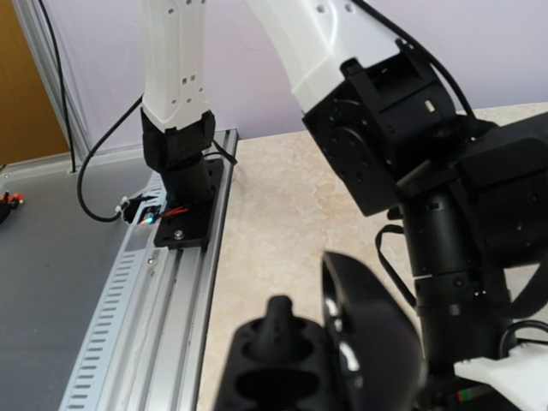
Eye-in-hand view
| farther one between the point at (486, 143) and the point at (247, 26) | The point at (247, 26). |
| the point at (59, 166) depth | 0.778 m. |
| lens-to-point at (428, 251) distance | 0.235 m. |
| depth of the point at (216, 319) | 0.421 m. |
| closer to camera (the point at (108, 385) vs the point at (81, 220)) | The point at (108, 385). |
